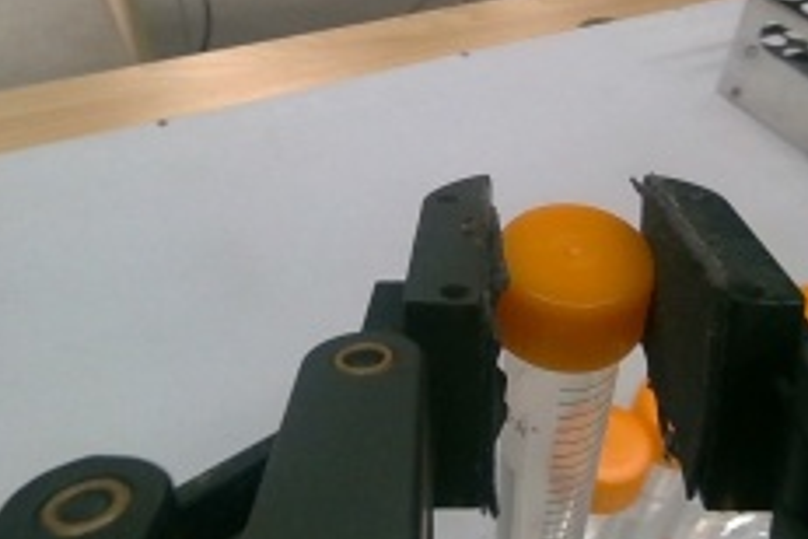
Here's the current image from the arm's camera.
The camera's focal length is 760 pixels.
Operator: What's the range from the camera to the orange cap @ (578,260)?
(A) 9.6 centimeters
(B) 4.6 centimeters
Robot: A
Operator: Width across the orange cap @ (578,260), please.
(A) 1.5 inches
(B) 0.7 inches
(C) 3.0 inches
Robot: B
